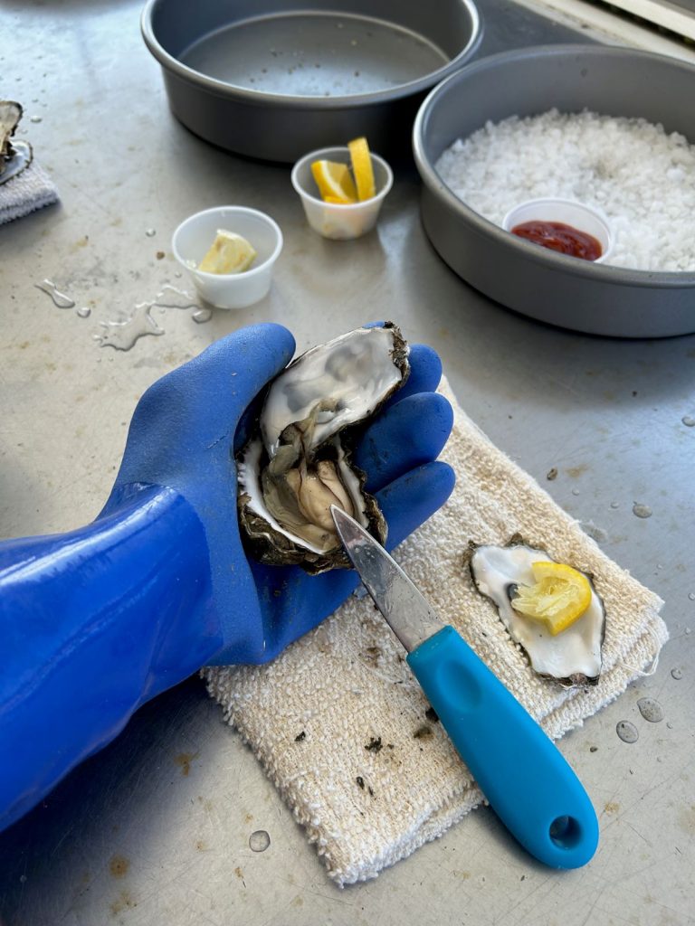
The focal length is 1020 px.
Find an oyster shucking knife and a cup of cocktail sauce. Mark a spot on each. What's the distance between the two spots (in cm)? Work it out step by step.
Oyster shucking knife: pixel (480, 716), depth ≈ 42.1 cm
Cup of cocktail sauce: pixel (562, 228), depth ≈ 63.7 cm
Gap in the image plane ≈ 26.4 cm
Depth gap = 63.7 - 42.1 = 21.6 cm
Distance = sqrt(gap in the image plane^2 + depth gap^2) = sqrt(26.4^2 + 21.6^2) = 34.1 cm
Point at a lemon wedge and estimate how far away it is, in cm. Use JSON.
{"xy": [554, 595], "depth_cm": 47.1}
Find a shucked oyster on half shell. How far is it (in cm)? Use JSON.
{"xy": [317, 448], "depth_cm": 48.6}
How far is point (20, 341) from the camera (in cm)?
60.6
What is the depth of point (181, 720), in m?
0.459
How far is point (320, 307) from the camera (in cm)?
63.2
